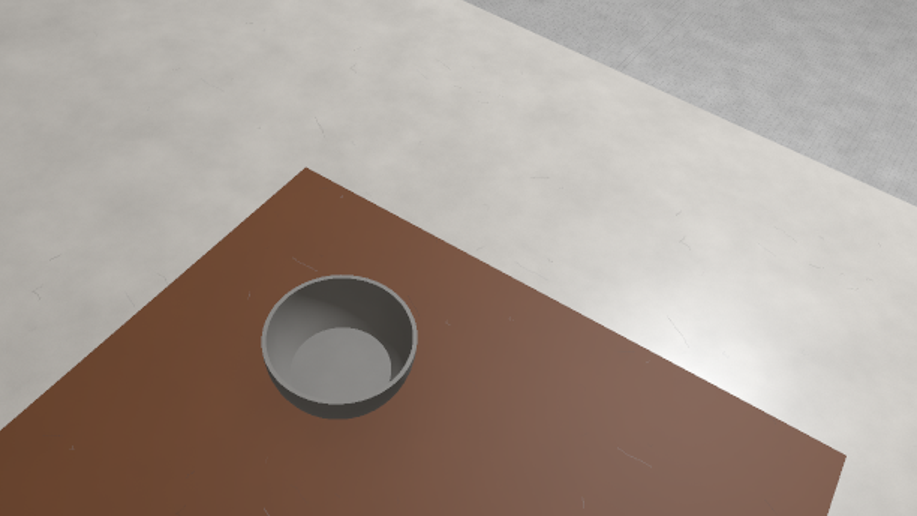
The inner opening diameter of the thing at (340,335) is 9.2cm.
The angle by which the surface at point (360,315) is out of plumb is 30°.
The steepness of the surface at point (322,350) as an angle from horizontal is 0°.
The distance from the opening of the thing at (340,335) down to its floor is 3.8cm.
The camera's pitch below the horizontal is 49°.
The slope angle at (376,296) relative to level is 82°.
